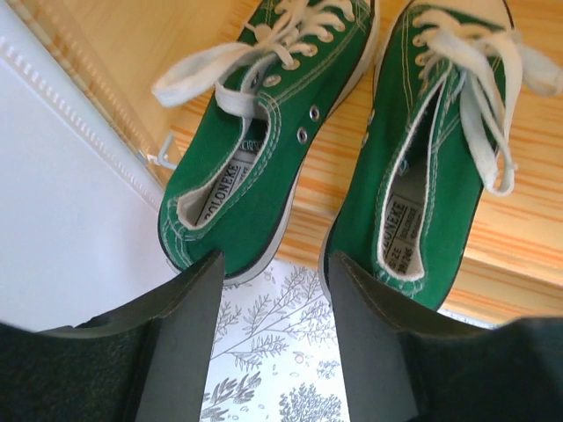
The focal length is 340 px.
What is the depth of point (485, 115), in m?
0.169
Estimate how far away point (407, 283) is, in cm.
12.1
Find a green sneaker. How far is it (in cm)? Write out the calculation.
Pixel: (454, 63)
Edges: (368, 124), (506, 194)
Apparent size = sqrt((506 - 368)^2 + (194 - 124)^2) = 155 px
Real size: about 7.9 cm
Distance = focal length * real size / apparent size = 340 * 7.9 / 155 = 17.3 cm
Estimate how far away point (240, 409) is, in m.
0.304
